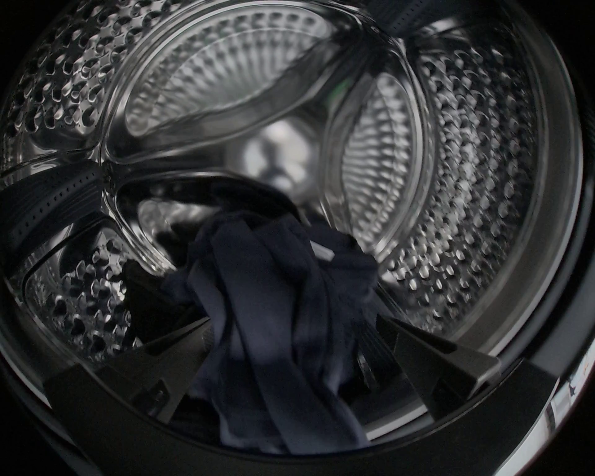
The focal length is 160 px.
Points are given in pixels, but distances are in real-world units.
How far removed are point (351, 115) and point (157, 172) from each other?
0.750ft

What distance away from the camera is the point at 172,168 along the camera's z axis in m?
0.141

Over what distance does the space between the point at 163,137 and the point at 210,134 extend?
60mm

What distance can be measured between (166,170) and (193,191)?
0.041 meters

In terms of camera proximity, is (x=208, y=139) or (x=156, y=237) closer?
(x=208, y=139)

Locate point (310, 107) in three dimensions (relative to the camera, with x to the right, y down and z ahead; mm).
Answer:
(12, -126, 130)

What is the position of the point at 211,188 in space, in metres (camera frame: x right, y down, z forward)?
(-0.095, -0.054, 0.160)

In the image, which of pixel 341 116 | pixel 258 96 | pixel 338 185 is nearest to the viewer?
pixel 258 96

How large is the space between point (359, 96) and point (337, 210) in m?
0.140

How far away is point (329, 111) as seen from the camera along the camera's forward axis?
0.443ft

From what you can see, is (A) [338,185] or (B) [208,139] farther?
(A) [338,185]

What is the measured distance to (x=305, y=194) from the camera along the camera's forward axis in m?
0.179

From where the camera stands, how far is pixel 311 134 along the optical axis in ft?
0.472

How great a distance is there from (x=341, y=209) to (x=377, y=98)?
0.160 m

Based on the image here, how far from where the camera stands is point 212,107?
0.117 m

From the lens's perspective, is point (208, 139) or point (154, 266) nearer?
point (208, 139)

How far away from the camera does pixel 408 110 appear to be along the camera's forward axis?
0.168 m

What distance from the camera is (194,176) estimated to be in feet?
0.492

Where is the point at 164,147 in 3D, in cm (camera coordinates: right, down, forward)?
(-14.4, -9.8, 12.8)

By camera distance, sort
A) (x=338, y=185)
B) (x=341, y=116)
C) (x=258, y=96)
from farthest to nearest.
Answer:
(x=338, y=185), (x=341, y=116), (x=258, y=96)

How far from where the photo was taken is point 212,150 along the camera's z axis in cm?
13.7

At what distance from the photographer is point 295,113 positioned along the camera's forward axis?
0.130 m

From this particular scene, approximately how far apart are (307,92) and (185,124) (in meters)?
0.126
